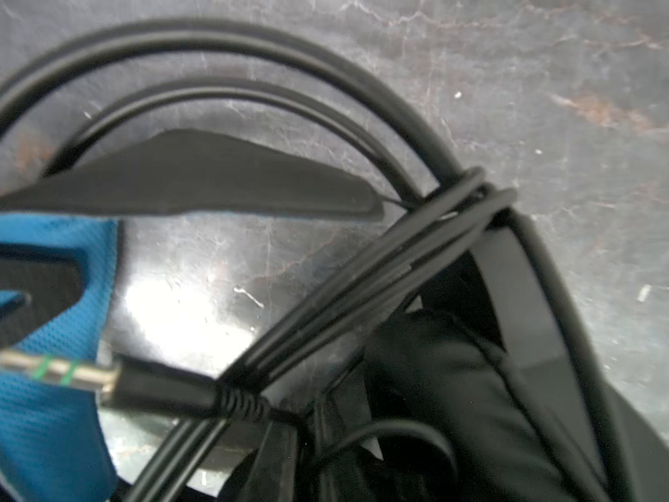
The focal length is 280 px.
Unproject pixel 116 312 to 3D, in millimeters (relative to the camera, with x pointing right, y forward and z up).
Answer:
(-97, 114, -26)

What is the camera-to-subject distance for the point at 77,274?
0.286 feet

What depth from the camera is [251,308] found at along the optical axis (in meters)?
0.126

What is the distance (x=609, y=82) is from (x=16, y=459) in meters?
0.268

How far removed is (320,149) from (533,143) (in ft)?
0.321

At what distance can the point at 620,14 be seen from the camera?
0.440 feet

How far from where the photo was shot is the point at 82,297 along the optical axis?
0.093m

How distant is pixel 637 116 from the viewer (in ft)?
0.477

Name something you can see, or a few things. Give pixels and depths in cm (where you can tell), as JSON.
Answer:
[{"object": "headband arch", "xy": [215, 38]}, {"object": "jack plug", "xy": [59, 373]}, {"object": "black cord", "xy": [368, 279]}, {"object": "blue padded strap", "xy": [34, 425], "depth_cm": 8.4}]

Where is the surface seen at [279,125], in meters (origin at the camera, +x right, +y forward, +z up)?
(-0.024, 0.114, 0.049)

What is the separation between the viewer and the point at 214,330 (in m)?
0.125

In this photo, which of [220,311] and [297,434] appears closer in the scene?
[297,434]

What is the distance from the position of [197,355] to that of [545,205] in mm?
179

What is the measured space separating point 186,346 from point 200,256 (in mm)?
41

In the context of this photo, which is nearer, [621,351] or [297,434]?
[297,434]

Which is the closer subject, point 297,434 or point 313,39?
point 297,434

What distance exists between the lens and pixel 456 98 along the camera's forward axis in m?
0.127

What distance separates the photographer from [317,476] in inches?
2.63
